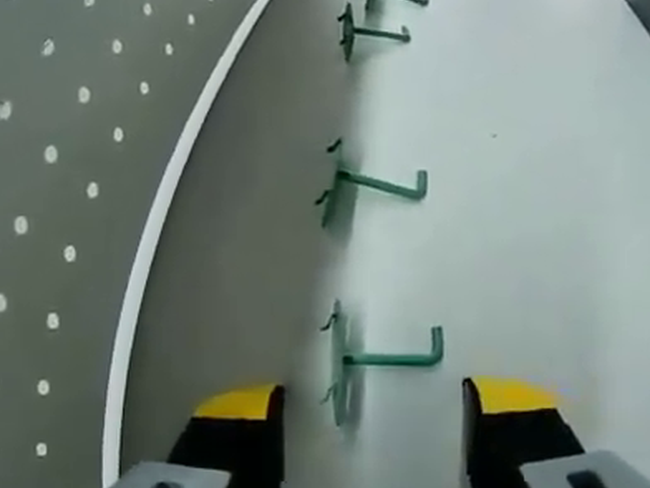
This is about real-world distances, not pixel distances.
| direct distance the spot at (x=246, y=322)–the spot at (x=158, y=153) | 0.09 meters. |
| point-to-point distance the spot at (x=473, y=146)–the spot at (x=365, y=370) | 0.11 meters. |
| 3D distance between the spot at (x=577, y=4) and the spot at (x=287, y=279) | 0.33 meters. |
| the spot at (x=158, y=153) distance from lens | 0.15 meters. |
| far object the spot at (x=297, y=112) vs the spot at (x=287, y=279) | The spot at (x=297, y=112). |
